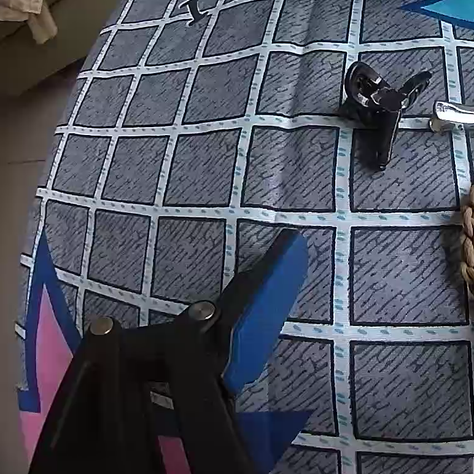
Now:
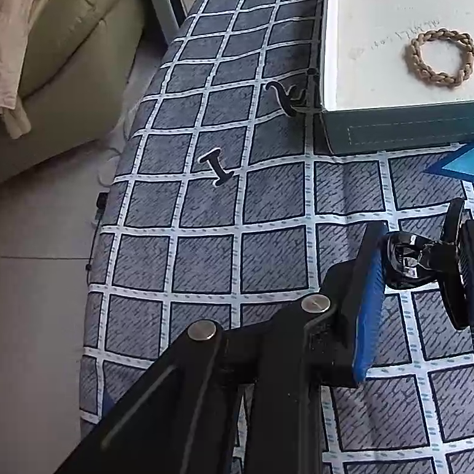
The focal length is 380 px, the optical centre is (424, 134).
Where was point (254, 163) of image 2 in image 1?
[228, 2]
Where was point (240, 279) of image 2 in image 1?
[185, 109]
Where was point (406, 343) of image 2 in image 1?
[333, 186]
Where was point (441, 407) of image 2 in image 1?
[357, 274]
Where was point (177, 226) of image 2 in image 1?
[143, 64]
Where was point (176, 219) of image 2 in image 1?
[144, 58]
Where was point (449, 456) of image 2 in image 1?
[354, 345]
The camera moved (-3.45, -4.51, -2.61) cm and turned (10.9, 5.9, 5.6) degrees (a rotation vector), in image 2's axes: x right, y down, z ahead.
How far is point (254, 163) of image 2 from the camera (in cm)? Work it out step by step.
Match in image 1: (228, 2)
Lens distortion: too large to triangulate
Depth by eye ≈ 21.0 cm
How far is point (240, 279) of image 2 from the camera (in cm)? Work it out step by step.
Match in image 1: (185, 109)
Lens distortion: too large to triangulate
Depth by eye ≈ 16.5 cm
